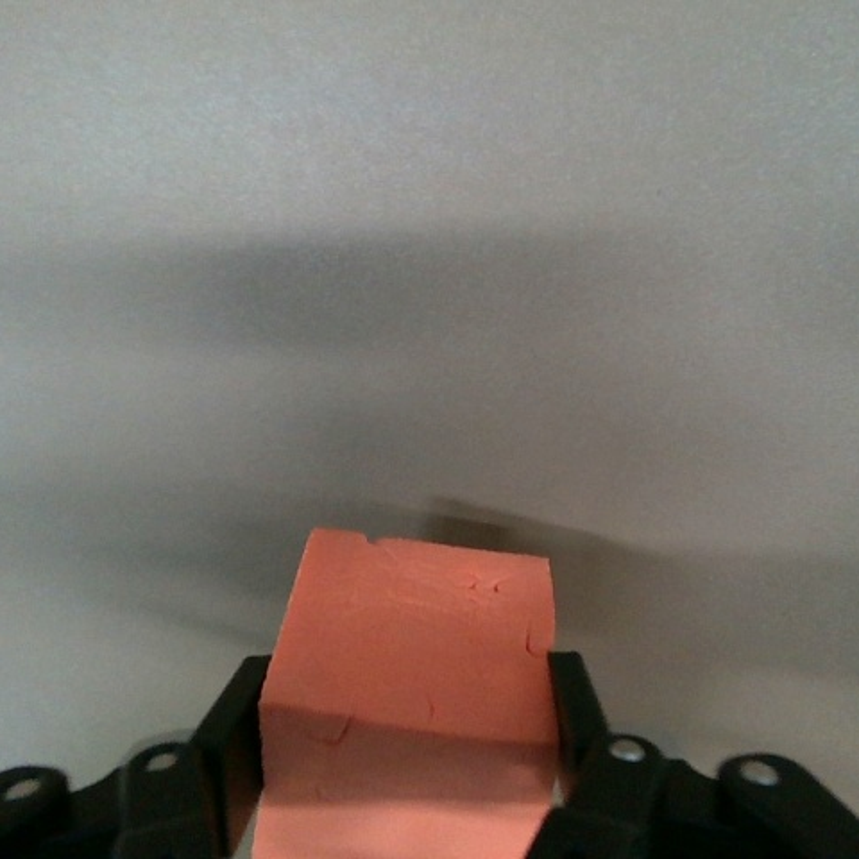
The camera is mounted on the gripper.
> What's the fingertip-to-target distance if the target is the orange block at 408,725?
Something like 2.9 centimetres.
